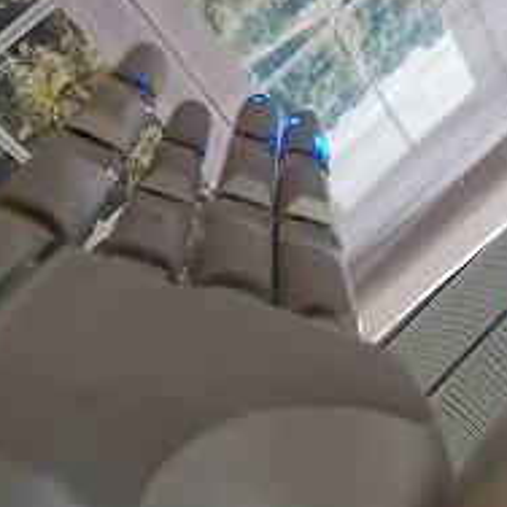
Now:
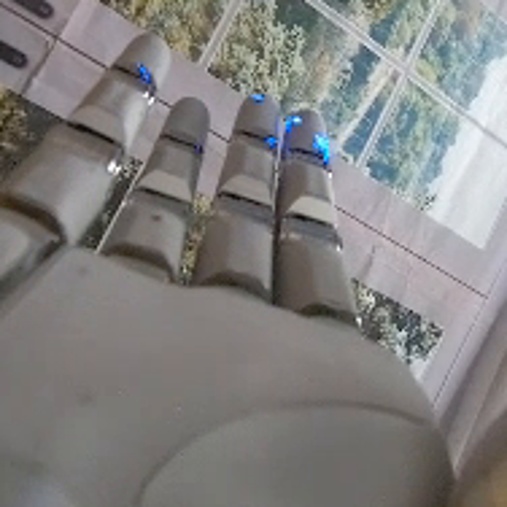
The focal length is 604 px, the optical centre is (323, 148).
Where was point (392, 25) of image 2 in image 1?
out of view
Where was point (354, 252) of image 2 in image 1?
hidden
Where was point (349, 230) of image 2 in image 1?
hidden
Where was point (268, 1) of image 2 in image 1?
out of view
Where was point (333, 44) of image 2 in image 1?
out of view
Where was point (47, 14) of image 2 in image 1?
out of view
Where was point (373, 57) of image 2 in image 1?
out of view
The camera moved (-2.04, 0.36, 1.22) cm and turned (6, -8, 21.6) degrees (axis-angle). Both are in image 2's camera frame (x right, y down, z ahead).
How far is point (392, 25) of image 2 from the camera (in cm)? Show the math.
Match in image 1: out of view, so can't triangulate
Depth ≈ 66.1 cm
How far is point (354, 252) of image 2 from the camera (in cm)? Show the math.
Match in image 1: hidden, so can't triangulate
Depth ≈ 67.1 cm
